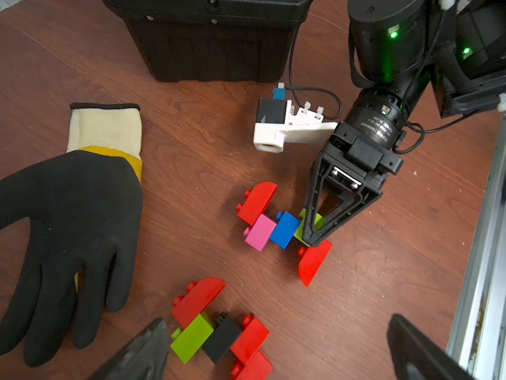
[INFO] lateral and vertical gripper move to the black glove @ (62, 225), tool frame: 214 millimetres to the left and 36 millimetres down.
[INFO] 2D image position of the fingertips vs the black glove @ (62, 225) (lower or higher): Lower.
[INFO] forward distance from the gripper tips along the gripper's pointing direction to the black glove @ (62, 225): 122 millimetres.
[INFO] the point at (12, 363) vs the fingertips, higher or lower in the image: Lower.
